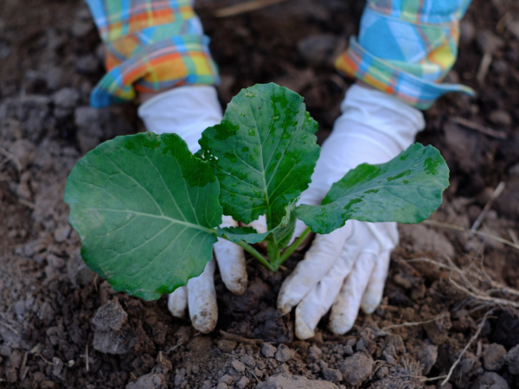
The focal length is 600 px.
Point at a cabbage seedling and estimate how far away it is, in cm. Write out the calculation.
Position in the image: (236, 180)
Edges: (70, 216), (444, 162)
Apparent size = √((444 - 70)² + (216 - 162)²) = 378 px
Actual size ≈ 26.6 cm
Depth = focal length × actual size / apparent size = 600 × 26.6 / 378 = 42.2 cm
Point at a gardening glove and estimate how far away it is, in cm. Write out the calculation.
Position in the image: (357, 242)
Edges: (312, 335), (380, 92)
Apparent size = √((380 - 312)² + (335 - 92)²) = 252 px
Actual size ≈ 23.4 cm
Depth = focal length × actual size / apparent size = 600 × 23.4 / 252 = 55.7 cm
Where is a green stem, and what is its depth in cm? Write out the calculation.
Position in the image: (292, 248)
Edges: (275, 267), (310, 229)
Apparent size = √((310 - 275)² + (267 - 229)²) = 52 px
Actual size ≈ 4.2 cm
Depth = focal length × actual size / apparent size = 600 × 4.2 / 52 = 48.5 cm
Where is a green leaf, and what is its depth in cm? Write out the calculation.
Position in the image: (144, 212)
Edges: (118, 137), (170, 291)
Apparent size = √((170 - 118)² + (291 - 137)²) = 163 px
Actual size ≈ 11.3 cm
Depth = focal length × actual size / apparent size = 600 × 11.3 / 163 = 41.6 cm
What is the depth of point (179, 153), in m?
0.41
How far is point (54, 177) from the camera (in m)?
0.61
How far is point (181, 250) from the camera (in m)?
0.43
